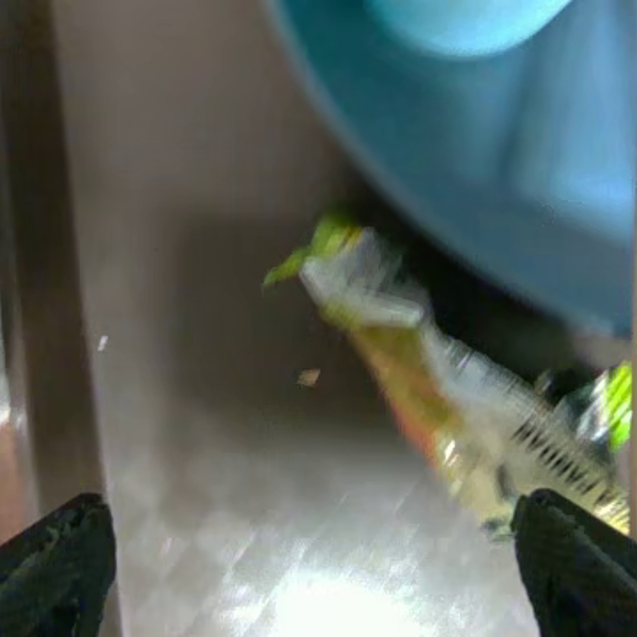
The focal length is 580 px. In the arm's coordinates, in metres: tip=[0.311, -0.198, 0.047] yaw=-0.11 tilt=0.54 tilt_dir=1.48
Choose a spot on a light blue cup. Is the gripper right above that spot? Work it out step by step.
Light blue cup: at (453, 27)
Spot straight below the gripper: (308, 469)
Error right in the image ≈ 0.035 m
Error up in the image ≈ 0.111 m
Image right, in the arm's axes = (cos(yaw), sin(yaw)) = (cos(-0.11), sin(-0.11)) = (0.994, -0.110)
Image up, in the arm's axes = (-sin(yaw), cos(yaw)) = (0.110, 0.994)
Move = error right × image right + error up × image up = 0.035 × (0.994, -0.110) + 0.111 × (0.110, 0.994) = (0.047, 0.106) m
Target = tip + move = (0.311, -0.198) + (0.047, 0.106) = (0.358, -0.092) m
Distance to move = √(0.047² + 0.106²) = 0.116 m
Lined up (within 0.02 m)? 0.116 ≥ 0.02, so no
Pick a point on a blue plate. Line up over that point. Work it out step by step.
Blue plate: at (492, 138)
Spot straight below the gripper: (308, 469)
Error right in the image ≈ 0.047 m
Error up in the image ≈ 0.086 m
Image right, in the arm's axes = (cos(yaw), sin(yaw)) = (cos(-0.11), sin(-0.11)) = (0.994, -0.110)
Image up, in the arm's axes = (-sin(yaw), cos(yaw)) = (0.110, 0.994)
Move = error right × image right + error up × image up = 0.047 × (0.994, -0.110) + 0.086 × (0.110, 0.994) = (0.056, 0.080) m
Target = tip + move = (0.311, -0.198) + (0.056, 0.080) = (0.367, -0.118) m
Distance to move = √(0.056² + 0.080²) = 0.098 m
Lined up before the move (within 0.02 m)? 0.098 ≥ 0.02, so no
